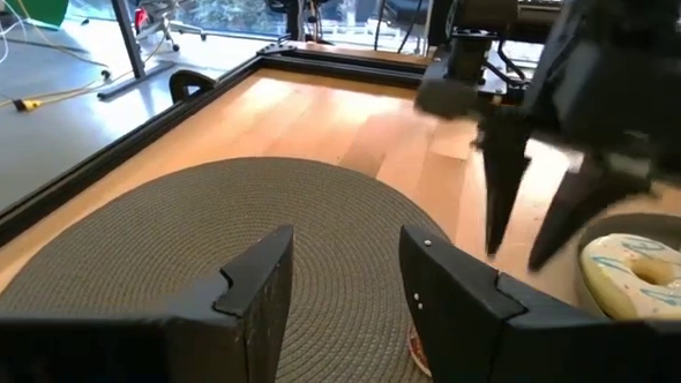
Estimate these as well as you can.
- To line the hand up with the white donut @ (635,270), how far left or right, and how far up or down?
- Right: 0.231 m / down: 0.104 m.
